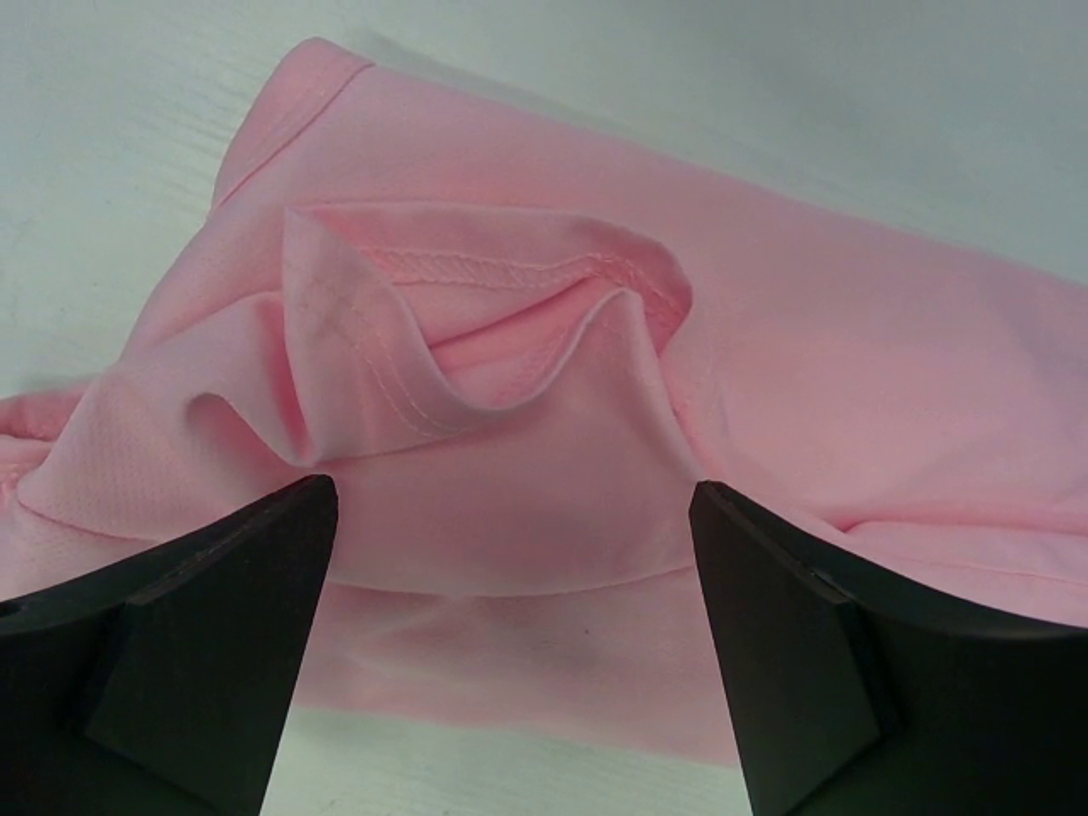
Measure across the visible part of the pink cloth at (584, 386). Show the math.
True size ~ 16.8 cm
Edges: (475, 725), (659, 157)
Size in the image = sqrt((659 - 475)**2 + (725 - 157)**2) = 597 px
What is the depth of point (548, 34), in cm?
18.1
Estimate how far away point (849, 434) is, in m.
0.202
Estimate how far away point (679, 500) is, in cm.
17.4
